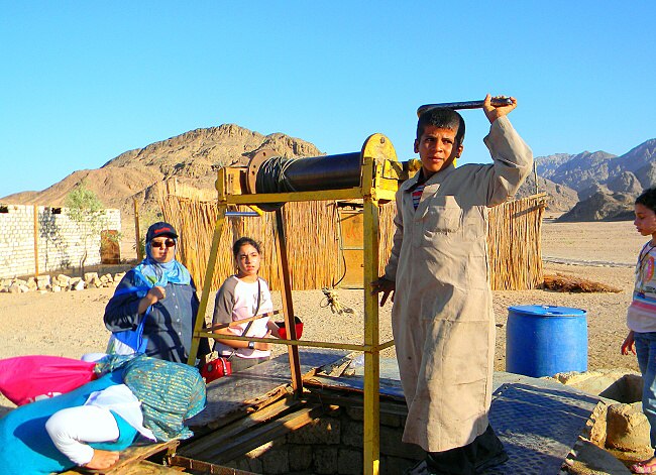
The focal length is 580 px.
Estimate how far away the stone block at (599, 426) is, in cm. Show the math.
Edges: (600, 401), (598, 445)
Real size ~ 28.2 cm
Size in the image = sqrt((600 - 598)**2 + (445 - 401)**2) = 44 px
Depth = focal length * real size / size in the image = 580 * 28.2 / 44 = 371.7 cm
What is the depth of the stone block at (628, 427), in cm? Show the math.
Edges: (628, 403), (628, 451)
Real size ~ 30.7 cm
Size in the image = 451 - 403 = 48 px
Depth = focal length * real size / size in the image = 580 * 30.7 / 48 = 371.0 cm
